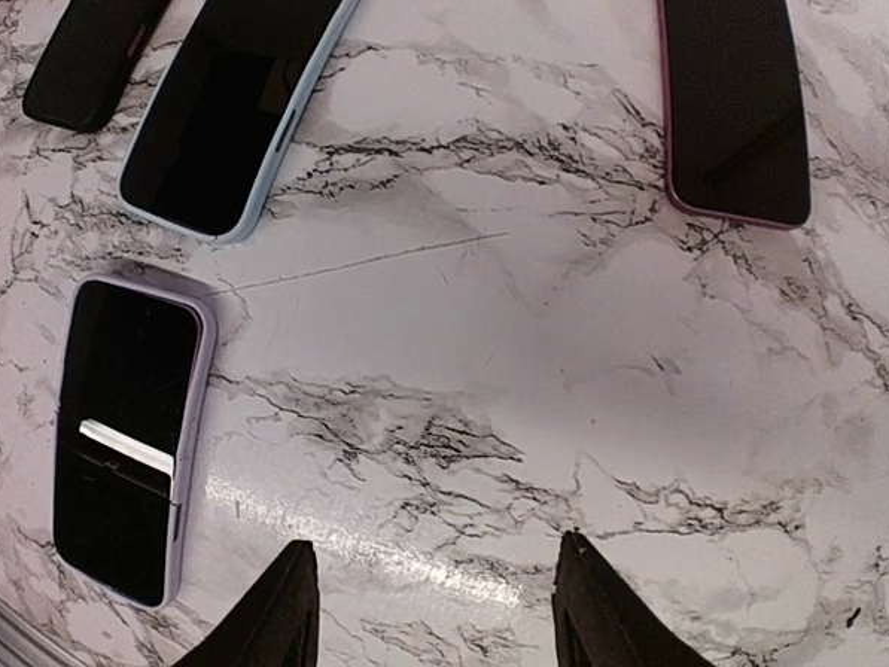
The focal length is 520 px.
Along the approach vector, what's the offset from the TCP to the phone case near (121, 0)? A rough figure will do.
200 millimetres or so.

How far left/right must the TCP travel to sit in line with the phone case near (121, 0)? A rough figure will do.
Probably 169 millimetres left.

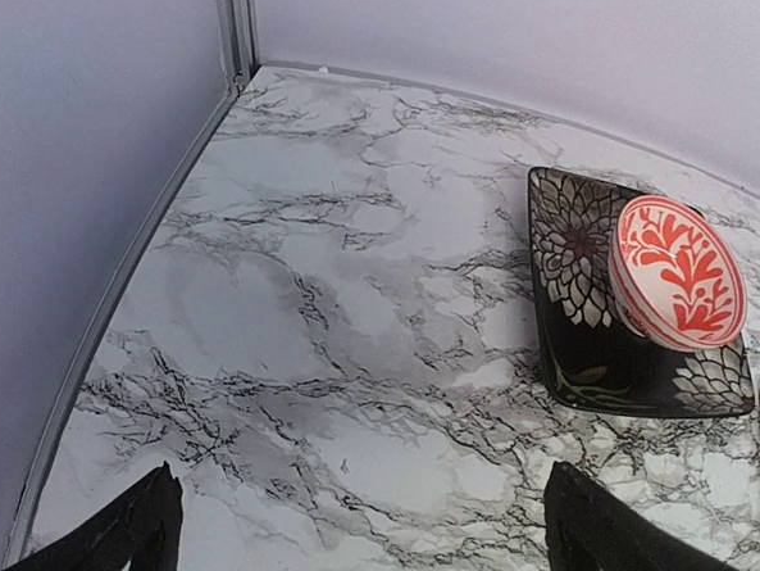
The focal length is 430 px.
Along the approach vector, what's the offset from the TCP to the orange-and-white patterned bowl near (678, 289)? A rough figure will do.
170 millimetres or so.

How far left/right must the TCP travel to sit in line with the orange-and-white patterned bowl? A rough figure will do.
Probably 236 millimetres right.

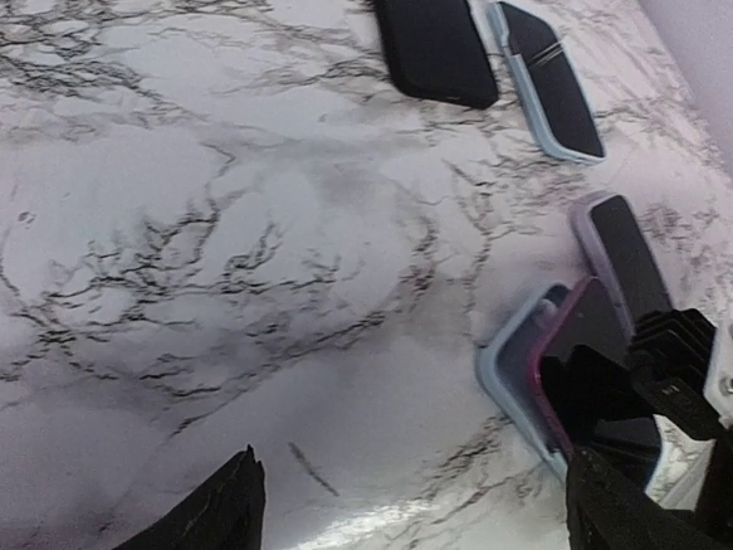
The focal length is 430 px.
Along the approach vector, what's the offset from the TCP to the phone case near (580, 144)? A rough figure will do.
231 millimetres or so.

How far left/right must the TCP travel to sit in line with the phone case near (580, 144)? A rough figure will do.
Probably 122 millimetres right.

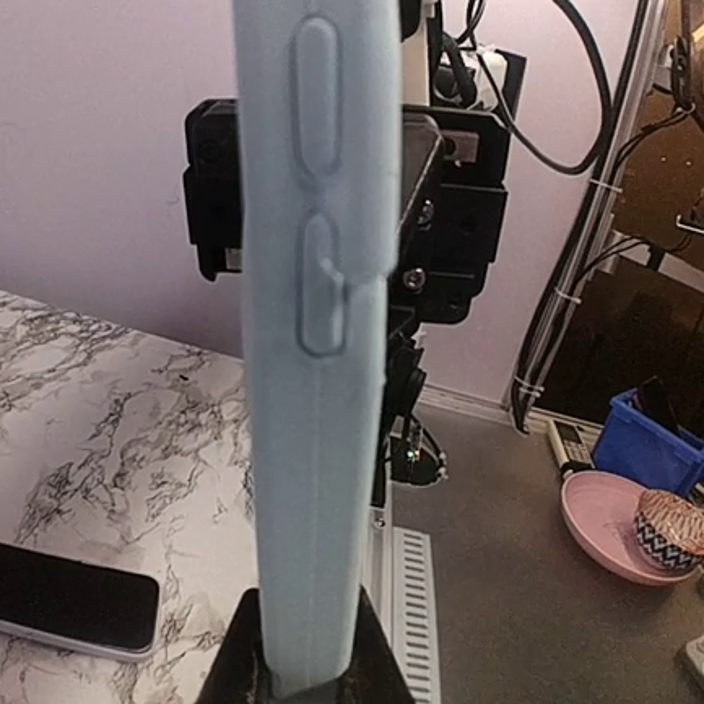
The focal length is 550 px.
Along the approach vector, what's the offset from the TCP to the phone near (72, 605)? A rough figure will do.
149 millimetres or so.

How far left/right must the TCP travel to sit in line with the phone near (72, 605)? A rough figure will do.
Probably 156 millimetres left.

